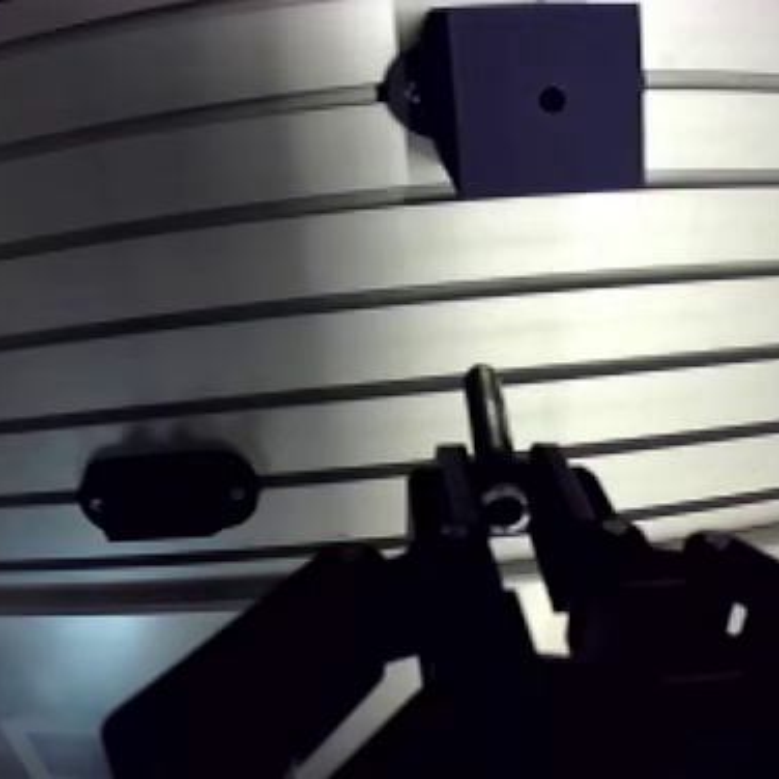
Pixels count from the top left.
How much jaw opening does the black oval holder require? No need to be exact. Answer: about 2 in
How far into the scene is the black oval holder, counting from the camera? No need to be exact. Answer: about 17 in
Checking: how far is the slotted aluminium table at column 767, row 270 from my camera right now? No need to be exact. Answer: about 15 in
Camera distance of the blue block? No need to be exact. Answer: about 11 in
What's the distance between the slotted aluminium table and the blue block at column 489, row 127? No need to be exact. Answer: about 8 in
